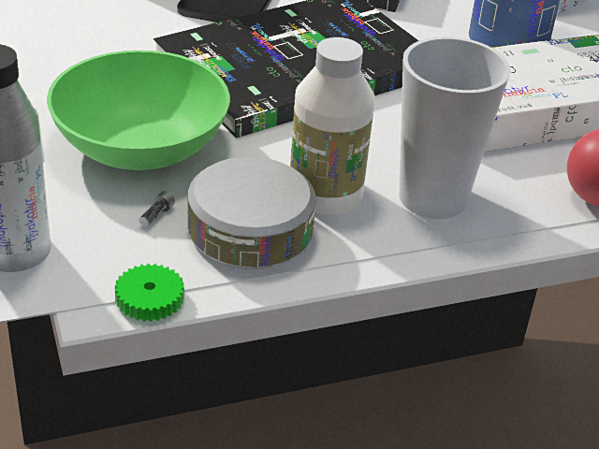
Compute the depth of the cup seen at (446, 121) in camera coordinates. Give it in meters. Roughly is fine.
0.73 meters
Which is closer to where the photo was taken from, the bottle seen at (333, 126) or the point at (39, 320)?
the bottle seen at (333, 126)
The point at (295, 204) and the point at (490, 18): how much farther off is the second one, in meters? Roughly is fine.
0.21 meters
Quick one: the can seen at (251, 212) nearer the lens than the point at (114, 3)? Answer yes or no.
yes
